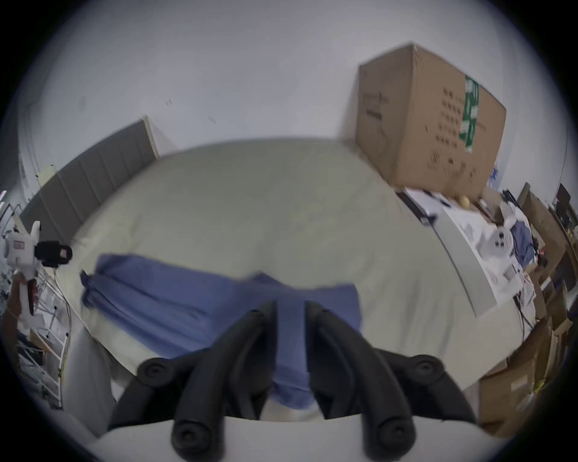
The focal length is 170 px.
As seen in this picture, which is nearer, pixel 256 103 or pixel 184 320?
pixel 184 320

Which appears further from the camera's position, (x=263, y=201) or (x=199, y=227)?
(x=263, y=201)

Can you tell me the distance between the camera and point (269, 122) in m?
0.922

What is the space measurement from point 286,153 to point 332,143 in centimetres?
32.3

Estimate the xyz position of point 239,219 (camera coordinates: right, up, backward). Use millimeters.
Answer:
(-117, 29, -397)

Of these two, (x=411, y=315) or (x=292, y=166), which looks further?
(x=292, y=166)

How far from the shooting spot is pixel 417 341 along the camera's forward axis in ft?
0.590

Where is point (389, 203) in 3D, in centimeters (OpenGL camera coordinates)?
(29.0, 7.9, -43.2)

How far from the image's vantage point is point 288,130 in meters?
0.951

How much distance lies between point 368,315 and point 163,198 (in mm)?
680

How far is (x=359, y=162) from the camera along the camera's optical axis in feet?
2.141

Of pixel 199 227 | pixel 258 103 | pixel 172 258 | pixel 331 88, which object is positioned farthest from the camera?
pixel 258 103

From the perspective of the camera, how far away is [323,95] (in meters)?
0.779

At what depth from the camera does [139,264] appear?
11.29 inches

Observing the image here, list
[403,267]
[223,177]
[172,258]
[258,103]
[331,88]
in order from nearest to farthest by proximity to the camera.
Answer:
[403,267] < [172,258] < [223,177] < [331,88] < [258,103]

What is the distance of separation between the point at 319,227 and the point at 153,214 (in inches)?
20.21

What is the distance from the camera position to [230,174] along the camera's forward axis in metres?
0.581

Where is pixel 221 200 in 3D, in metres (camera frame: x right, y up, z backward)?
(-0.191, 0.088, -0.460)

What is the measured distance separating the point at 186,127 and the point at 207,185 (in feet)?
2.738

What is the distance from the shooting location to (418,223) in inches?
14.64

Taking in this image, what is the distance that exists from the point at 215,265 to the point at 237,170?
42.7 centimetres

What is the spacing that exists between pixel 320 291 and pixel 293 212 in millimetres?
209

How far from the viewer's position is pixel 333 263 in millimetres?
302
